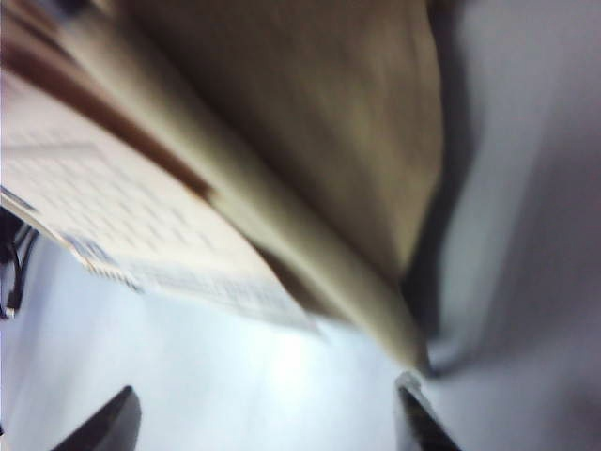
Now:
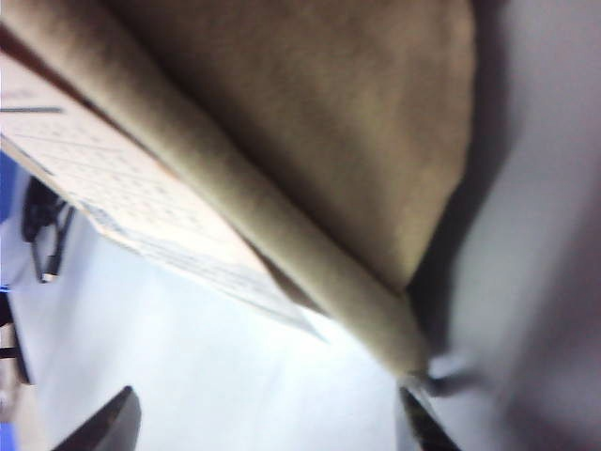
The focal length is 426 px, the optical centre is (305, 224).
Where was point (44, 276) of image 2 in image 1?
[6, 311]
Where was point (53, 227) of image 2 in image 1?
[12, 265]
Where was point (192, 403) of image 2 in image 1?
[153, 395]
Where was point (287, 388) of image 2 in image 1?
[229, 363]
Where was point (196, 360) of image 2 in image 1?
[154, 358]
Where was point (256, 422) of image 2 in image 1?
[206, 396]
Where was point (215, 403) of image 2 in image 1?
[172, 390]
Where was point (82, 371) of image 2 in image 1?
[51, 391]
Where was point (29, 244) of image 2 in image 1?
out of view
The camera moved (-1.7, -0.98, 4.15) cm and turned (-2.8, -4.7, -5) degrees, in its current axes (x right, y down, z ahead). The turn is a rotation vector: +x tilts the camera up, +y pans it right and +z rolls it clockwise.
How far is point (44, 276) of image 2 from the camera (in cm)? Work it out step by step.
Match in image 1: (6, 311)
Lens distortion: small
With the camera's turn undone = (6, 311) rotated by (2.8, 4.7, 5) degrees = (52, 262)
Shift in y = 262 - 276 = -14 px
Pixels from centre = 262 - 224 = 38 px
Depth = (focal length * move down - pixels from centre * move ahead) / shift = (426 * (-0.98) - 38 * 4.15) / (-14) = (-417.48 - 157.7) / (-14) = -575.18 / (-14) = 41.1 cm
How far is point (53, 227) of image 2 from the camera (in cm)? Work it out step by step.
Match in image 1: (12, 265)
Lens distortion: small
With the camera's turn undone = (12, 265) rotated by (2.8, 4.7, 5) degrees = (60, 220)
Shift in x = 60 - 53 = 7 px, too small to triangulate
Estimated depth ≈ 43.3 cm
